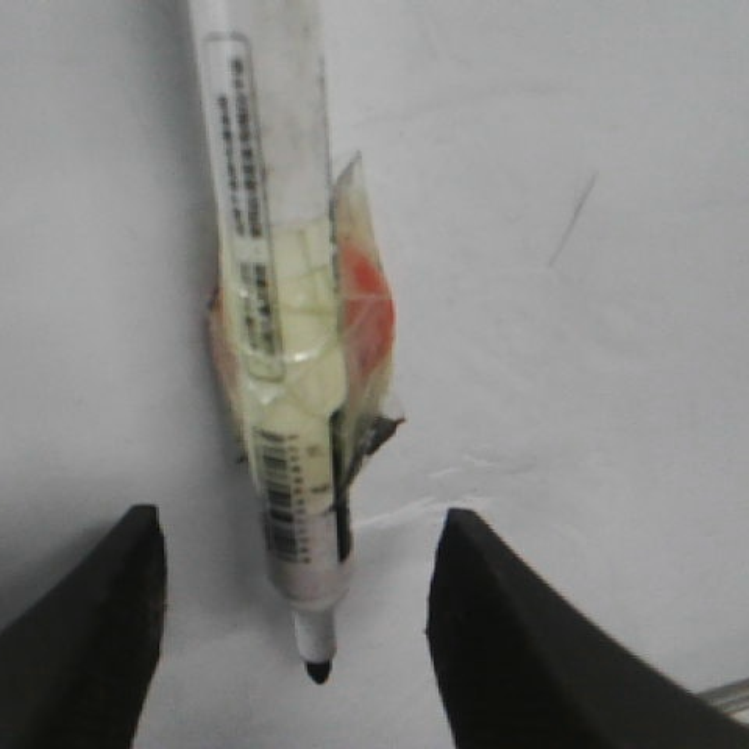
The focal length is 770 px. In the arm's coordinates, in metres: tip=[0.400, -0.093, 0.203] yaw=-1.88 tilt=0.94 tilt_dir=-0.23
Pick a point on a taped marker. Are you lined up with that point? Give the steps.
Taped marker: at (276, 359)
Going straight down, the gripper lands at: (297, 562)
Gap right in the picture ≈ -0.001 m
Gap up in the picture ≈ 0.009 m
Picture right, in the arm's axes = (cos(yaw), sin(yaw)) = (cos(-1.88), sin(-1.88)) = (-0.304, -0.953)
Picture up, in the arm's axes = (-sin(yaw), cos(yaw)) = (0.953, -0.304)
Move = gap right * picture right + gap up * picture up = -0.001 * (-0.304, -0.953) + 0.009 * (0.953, -0.304) = (0.009, -0.002) m
Target = tip + move = (0.400, -0.093) + (0.009, -0.002) = (0.409, -0.095) m
Length of the move = sqrt(0.009^2 + (-0.002)^2) = 0.009 m
Lined up (within 0.02 m)? 0.009 < 0.02, so yes
